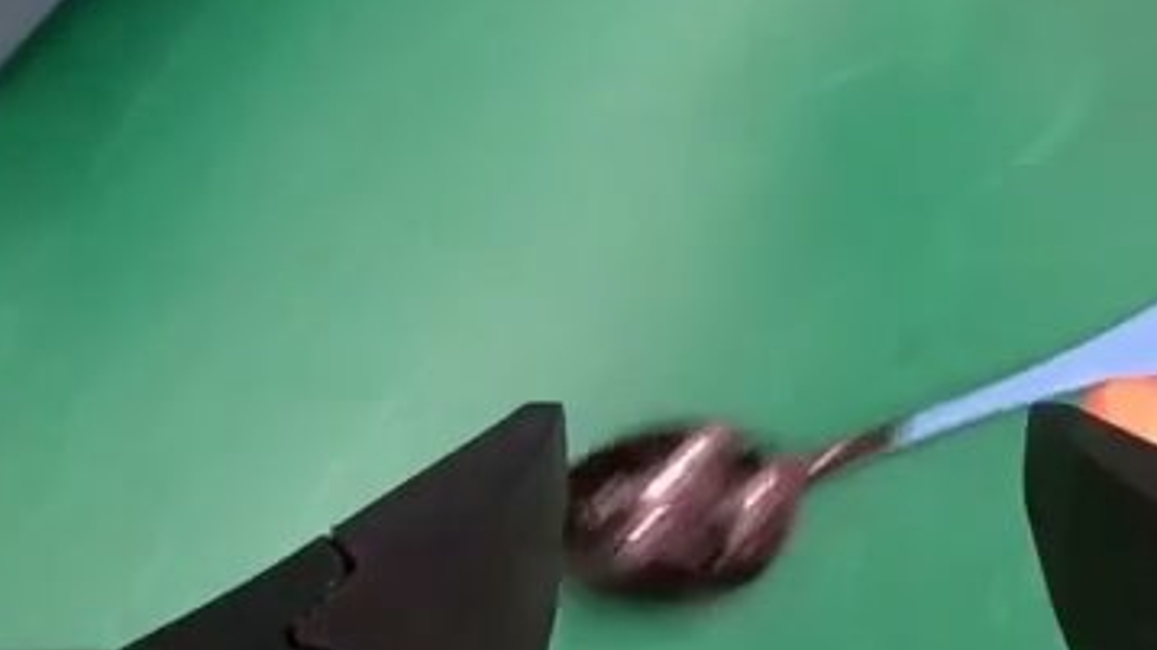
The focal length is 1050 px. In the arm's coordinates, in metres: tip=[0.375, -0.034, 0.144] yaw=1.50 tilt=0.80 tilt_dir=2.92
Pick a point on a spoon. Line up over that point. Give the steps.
Spoon: at (686, 499)
Going straight down, the gripper lands at: (673, 603)
Offset right in the image ≈ 0.003 m
Offset up in the image ≈ 0.020 m
Image right, in the arm's axes = (cos(yaw), sin(yaw)) = (cos(1.50), sin(1.50)) = (0.071, 0.997)
Image up, in the arm's axes = (-sin(yaw), cos(yaw)) = (-0.997, 0.071)
Move = offset right · image right + offset up · image up = 0.003 · (0.071, 0.997) + 0.020 · (-0.997, 0.071) = (-0.020, 0.004) m
Target = tip + move = (0.375, -0.034) + (-0.020, 0.004) = (0.355, -0.030) m
Distance to move = √((-0.020)² + 0.004²) = 0.02040 m
Lined up before the move (within 0.02 m)? 0.02040 ≥ 0.02, so no
